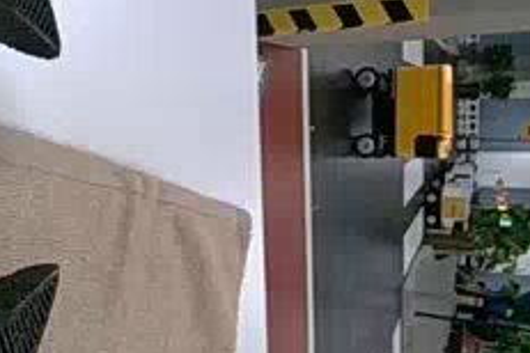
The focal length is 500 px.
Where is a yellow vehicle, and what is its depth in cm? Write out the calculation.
Location: (409, 134)
Edges: (404, 67), (404, 157)
Size in pixels = 157 - 67 = 90 px
Actual size ~ 69.6 cm
Distance = focal length * actual size / size in pixels = 500 * 69.6 / 90 = 386.7 cm
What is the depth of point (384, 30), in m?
2.15
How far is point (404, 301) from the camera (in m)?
6.41
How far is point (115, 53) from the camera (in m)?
0.33
